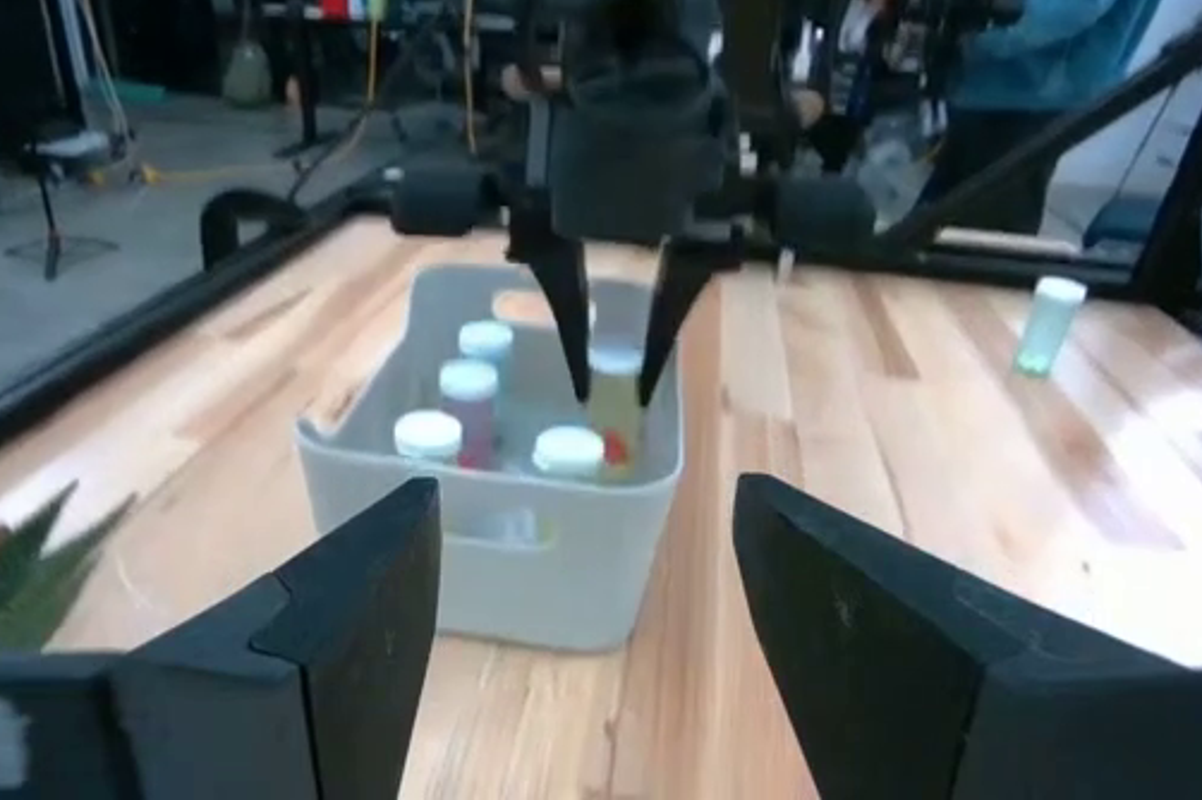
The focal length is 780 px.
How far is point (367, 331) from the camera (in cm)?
55.4
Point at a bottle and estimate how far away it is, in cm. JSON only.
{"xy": [468, 377], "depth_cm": 38.0}
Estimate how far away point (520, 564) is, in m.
0.28
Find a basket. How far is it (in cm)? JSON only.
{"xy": [549, 592], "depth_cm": 28.6}
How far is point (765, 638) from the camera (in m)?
0.10
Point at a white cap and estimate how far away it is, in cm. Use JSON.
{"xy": [427, 432], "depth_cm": 33.3}
